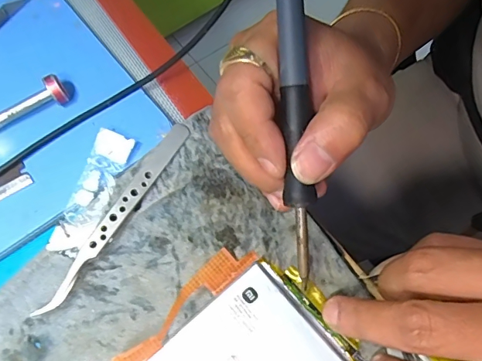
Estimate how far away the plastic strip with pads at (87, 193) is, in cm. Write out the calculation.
Edges: (121, 134), (66, 254)
Actual span across the line of sight: about 6.9 cm
Span in pixels = sqrt((121 - 66)^2 + (254 - 134)^2) = 132 px
Focal length: about 440 px
Distance = focal length * actual span / span in pixels = 440 * 6.9 / 132 = 23.0 cm
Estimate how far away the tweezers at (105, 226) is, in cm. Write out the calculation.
Edges: (184, 124), (37, 317)
Actual span across the line of sight: about 12.5 cm
Span in pixels = sqrt((184 - 37)^2 + (317 - 124)^2) = 243 px
Distance = focal length * actual span / span in pixels = 440 * 12.5 / 243 = 22.6 cm
